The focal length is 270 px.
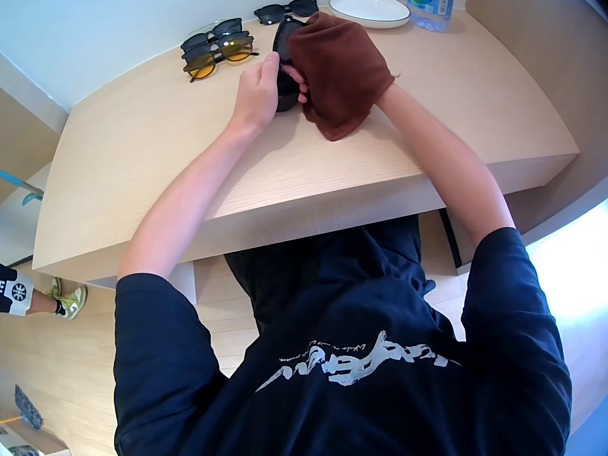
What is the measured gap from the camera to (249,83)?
278 mm

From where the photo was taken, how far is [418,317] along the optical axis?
0.37 m

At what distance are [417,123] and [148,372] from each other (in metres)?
0.39

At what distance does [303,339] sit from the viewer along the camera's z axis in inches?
12.60

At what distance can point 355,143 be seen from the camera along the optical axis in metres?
0.34

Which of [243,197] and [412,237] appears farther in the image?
[412,237]

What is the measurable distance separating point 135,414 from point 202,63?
0.55 metres

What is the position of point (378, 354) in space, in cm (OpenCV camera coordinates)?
(8.4, 13.2, 25.5)

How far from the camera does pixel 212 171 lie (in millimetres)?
294

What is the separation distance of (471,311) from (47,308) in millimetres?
1825

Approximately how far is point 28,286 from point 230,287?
3.320 feet

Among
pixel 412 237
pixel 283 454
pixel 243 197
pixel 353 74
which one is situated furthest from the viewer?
pixel 412 237

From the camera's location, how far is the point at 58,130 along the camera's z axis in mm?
450

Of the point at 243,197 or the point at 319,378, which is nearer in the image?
the point at 319,378

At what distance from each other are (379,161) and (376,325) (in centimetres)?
21.2

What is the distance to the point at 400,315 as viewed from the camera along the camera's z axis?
0.36 m

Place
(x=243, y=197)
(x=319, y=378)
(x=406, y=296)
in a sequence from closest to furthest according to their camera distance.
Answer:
(x=319, y=378), (x=243, y=197), (x=406, y=296)

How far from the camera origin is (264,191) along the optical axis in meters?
0.32

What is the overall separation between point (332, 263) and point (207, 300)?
76.8 centimetres

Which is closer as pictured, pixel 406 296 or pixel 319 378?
pixel 319 378

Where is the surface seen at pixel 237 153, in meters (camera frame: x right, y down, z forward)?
(-0.079, -0.091, 0.307)

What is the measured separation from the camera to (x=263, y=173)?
33.1 cm

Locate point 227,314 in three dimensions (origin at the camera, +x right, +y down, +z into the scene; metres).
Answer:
(-0.311, 0.362, 1.044)
